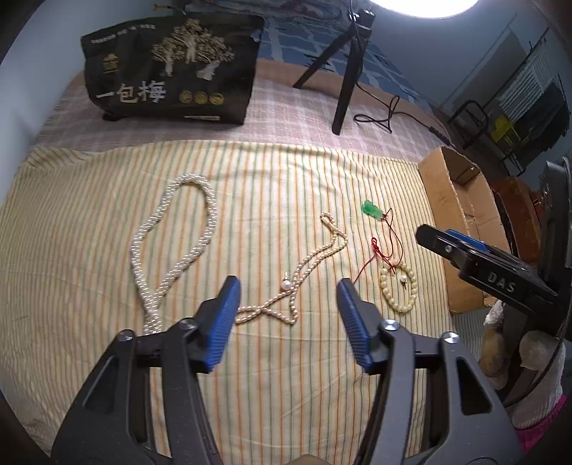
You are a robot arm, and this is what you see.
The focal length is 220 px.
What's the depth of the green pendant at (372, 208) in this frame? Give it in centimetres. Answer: 26 cm
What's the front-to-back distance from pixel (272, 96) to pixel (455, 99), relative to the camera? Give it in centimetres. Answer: 107 cm
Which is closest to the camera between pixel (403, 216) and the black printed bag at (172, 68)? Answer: the black printed bag at (172, 68)
